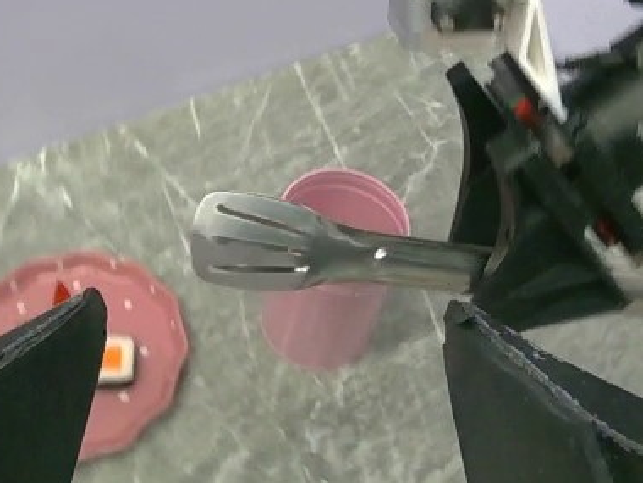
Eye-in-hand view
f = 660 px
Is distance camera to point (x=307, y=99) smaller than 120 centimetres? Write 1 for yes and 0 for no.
1

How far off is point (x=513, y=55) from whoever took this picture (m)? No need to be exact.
Depth: 0.26 metres.

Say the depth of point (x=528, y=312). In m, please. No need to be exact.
0.31 metres from the camera.

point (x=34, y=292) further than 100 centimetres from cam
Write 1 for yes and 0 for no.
0

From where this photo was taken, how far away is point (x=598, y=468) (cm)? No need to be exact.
It's 7 centimetres away.

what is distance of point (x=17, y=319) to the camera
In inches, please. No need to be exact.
Around 23 inches.

